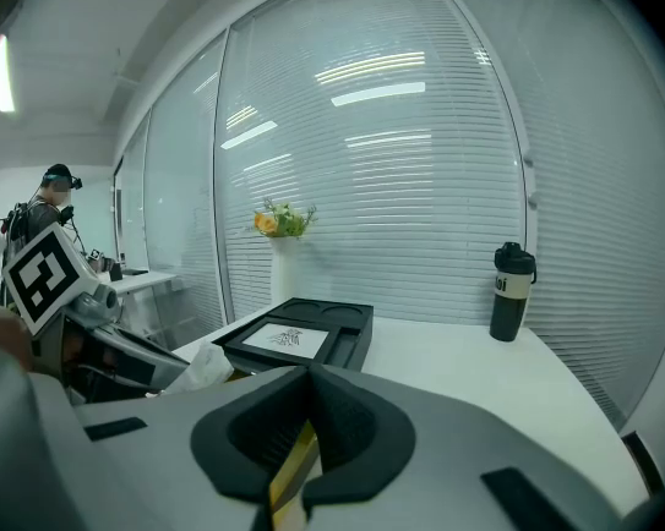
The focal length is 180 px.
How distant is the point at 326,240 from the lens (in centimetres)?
56.5

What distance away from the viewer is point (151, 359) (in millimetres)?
97

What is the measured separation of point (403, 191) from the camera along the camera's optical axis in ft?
1.531

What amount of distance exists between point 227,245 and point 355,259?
1.865 ft

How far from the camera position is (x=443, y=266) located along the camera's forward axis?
17.92 inches

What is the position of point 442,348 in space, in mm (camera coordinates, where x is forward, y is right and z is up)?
(347, 237, -172)

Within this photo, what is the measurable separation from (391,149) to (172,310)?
5.393 ft

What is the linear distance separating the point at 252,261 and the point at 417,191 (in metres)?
0.613

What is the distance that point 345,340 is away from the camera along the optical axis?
27.4 cm

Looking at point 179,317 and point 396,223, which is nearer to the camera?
point 396,223

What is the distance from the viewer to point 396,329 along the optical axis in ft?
1.471

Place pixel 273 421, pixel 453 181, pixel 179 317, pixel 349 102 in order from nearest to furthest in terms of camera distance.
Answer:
pixel 273 421
pixel 453 181
pixel 349 102
pixel 179 317

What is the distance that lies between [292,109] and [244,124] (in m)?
0.236

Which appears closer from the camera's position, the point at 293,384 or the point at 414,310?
the point at 293,384

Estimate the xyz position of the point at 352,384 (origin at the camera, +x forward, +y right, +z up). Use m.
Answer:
(0.071, 0.009, -0.051)

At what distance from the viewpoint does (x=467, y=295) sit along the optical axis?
1.438 ft

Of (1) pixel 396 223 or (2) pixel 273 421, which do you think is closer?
(2) pixel 273 421

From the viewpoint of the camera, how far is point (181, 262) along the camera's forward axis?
0.901m

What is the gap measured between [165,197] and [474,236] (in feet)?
5.086

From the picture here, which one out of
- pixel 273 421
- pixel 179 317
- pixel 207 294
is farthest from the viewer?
pixel 179 317

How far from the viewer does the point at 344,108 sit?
0.477 metres

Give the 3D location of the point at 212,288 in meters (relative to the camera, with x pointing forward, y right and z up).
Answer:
(0.816, -0.603, -0.112)

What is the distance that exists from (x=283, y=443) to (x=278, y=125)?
2.589ft
